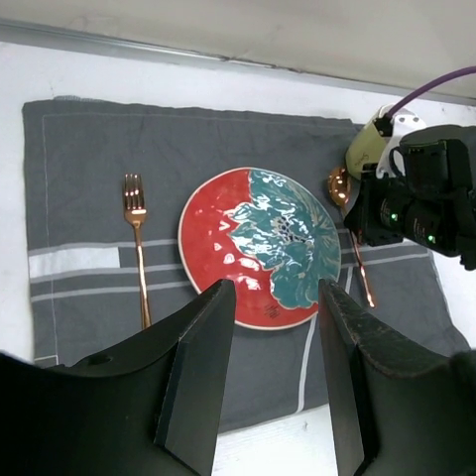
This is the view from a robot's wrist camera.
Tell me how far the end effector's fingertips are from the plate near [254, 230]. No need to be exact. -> ~14 inches
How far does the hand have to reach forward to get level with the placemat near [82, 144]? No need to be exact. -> ~12 inches
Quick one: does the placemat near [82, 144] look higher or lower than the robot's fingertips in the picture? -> higher
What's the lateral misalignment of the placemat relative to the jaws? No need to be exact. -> 9 inches to the left
